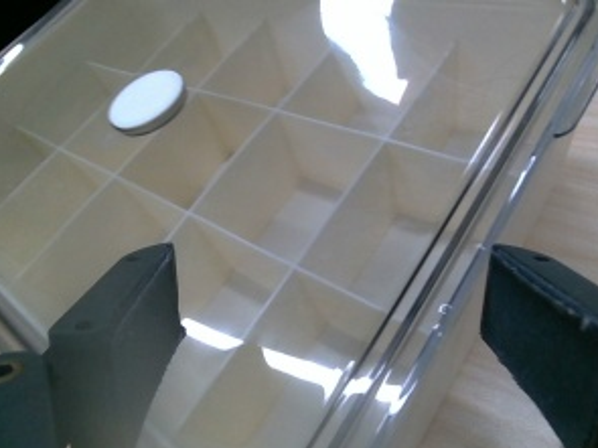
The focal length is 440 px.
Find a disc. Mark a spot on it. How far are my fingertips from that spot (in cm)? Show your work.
Where the fingertips would meet: at (326, 268), depth ≈ 11.2 cm
Disc: at (148, 100), depth ≈ 18.2 cm
Forward = object depth − fingertip depth = 18.2 − 11.2 = 7.0 cm
Right of the fingertips ≈ -6.8 cm
Down from the fingertips ≈ -6.6 cm
Distance = √(forward² + right² + down²) = √(7.0² + (-6.8)² + (-6.6)²) = 11.8 cm
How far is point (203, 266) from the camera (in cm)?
19.9
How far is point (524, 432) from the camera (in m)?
0.149
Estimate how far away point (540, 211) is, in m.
0.185
